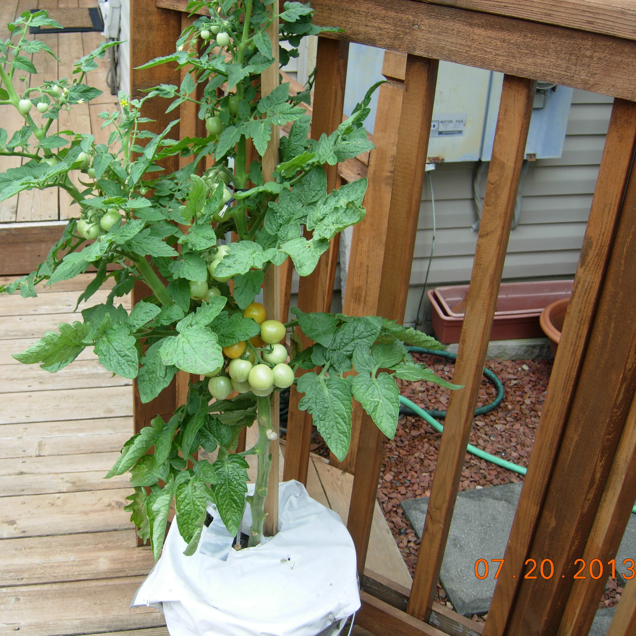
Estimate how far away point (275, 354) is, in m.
1.255
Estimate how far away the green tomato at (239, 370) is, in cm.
125.5
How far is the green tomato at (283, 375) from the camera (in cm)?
121.0
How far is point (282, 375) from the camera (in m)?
1.194
